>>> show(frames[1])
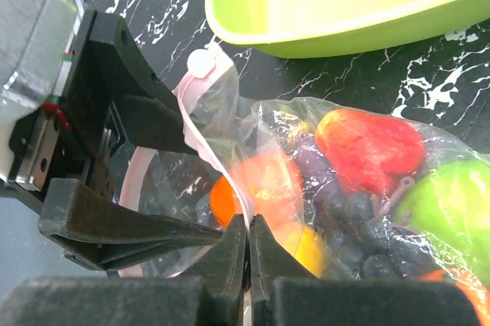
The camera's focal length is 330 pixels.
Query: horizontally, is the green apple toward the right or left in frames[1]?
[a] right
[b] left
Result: a
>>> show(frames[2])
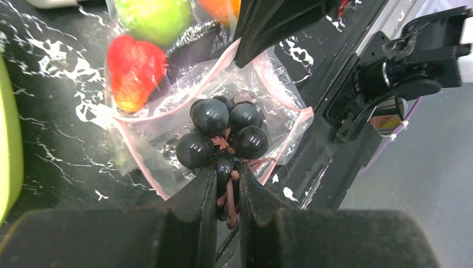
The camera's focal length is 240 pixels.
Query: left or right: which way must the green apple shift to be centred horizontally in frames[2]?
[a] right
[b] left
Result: a
